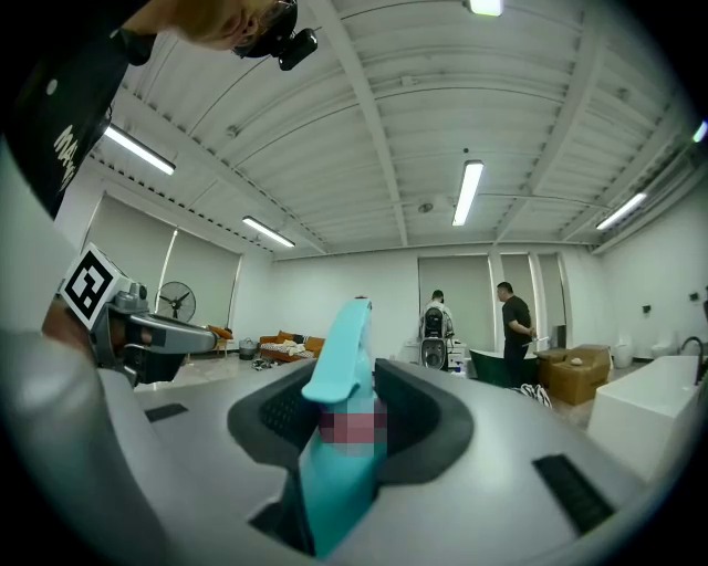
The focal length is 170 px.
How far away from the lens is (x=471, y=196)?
1.56 m

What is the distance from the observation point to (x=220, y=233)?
3.13m

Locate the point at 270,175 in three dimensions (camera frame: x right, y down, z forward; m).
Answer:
(-1.086, -1.364, 1.788)

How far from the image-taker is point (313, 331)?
3.70 metres

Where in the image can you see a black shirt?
(94, 77)

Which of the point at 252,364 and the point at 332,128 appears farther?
the point at 252,364

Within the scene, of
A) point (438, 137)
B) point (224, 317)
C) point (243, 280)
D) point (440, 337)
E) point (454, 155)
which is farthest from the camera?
point (243, 280)

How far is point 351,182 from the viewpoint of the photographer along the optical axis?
1.96 meters

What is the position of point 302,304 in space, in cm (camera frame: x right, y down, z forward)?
(-129.5, 55.3, 395.7)

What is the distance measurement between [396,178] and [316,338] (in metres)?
3.30

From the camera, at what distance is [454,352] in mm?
2242

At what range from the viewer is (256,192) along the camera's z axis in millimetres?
2026

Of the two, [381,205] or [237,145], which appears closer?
[237,145]

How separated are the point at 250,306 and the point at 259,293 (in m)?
0.45

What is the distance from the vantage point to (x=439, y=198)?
1.98 meters

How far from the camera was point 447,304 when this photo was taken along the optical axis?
2.94 meters

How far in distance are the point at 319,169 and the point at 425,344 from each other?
8.605ft

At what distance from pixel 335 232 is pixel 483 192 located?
2.63m
